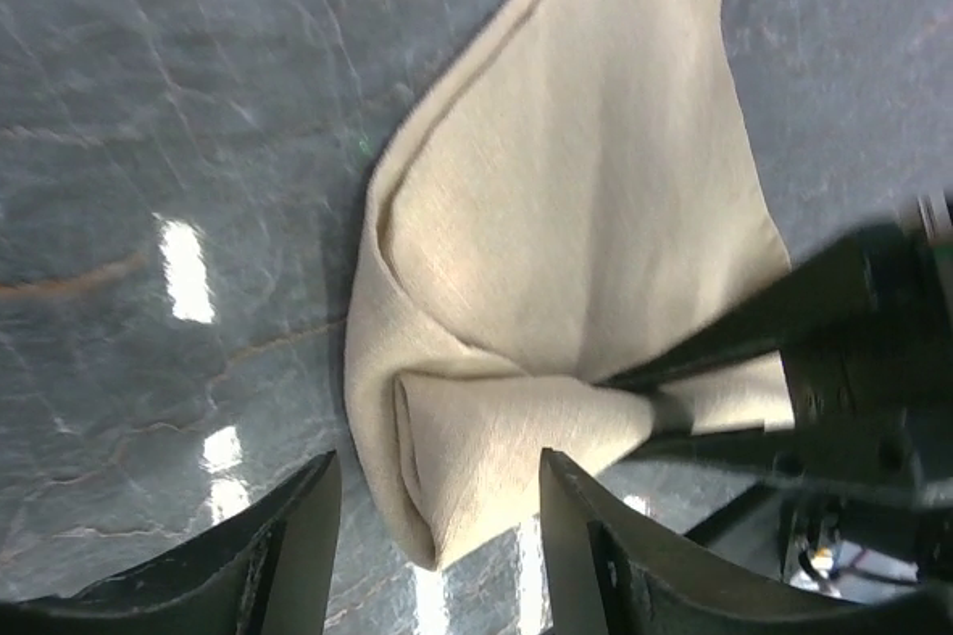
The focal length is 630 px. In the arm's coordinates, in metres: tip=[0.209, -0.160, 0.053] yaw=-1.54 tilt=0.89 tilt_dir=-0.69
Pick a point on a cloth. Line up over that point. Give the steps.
Cloth: pixel (568, 216)
Spot straight below the gripper: (336, 421)
Offset right in the image: about 0.098 m
Offset up in the image: about 0.058 m
Image right, in the arm's axes = (cos(yaw), sin(yaw)) = (cos(-1.54), sin(-1.54)) = (0.031, -1.000)
Image up, in the arm's axes = (-sin(yaw), cos(yaw)) = (1.000, 0.031)
Move = offset right * image right + offset up * image up = 0.098 * (0.031, -1.000) + 0.058 * (1.000, 0.031) = (0.061, -0.096) m
Goal = tip + move = (0.209, -0.160) + (0.061, -0.096) = (0.270, -0.256) m
Length of the move = sqrt(0.061^2 + (-0.096)^2) = 0.114 m
Lined up before the move (within 0.02 m)? 0.114 >= 0.02, so no
